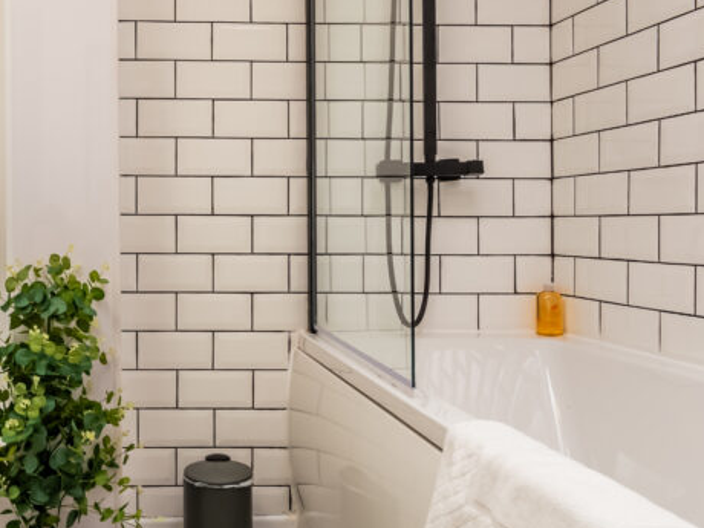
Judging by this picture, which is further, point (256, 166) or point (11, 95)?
point (256, 166)

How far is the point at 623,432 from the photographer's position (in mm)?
1940

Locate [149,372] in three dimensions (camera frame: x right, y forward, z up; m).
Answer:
(-0.60, 2.37, -0.32)

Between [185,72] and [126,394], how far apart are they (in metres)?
0.96

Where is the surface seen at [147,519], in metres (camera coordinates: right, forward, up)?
(-0.60, 2.39, -0.74)

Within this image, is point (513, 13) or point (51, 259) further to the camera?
point (513, 13)

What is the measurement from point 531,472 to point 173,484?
1.67 m

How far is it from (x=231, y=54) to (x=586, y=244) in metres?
1.14

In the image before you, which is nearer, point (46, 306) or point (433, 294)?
point (46, 306)

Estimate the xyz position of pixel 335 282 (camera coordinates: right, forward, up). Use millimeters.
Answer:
(-45, 2032, -42)

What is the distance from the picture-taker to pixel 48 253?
2053 mm

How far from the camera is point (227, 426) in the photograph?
242cm

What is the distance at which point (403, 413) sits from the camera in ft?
4.53

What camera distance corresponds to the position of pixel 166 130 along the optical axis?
2323 mm

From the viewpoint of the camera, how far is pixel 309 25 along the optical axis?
235 centimetres

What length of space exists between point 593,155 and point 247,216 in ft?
3.20

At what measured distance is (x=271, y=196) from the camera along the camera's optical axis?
239cm

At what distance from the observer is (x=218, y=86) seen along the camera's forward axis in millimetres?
2336

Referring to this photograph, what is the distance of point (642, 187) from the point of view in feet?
6.71

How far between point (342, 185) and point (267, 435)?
2.96 feet

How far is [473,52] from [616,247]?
70 cm
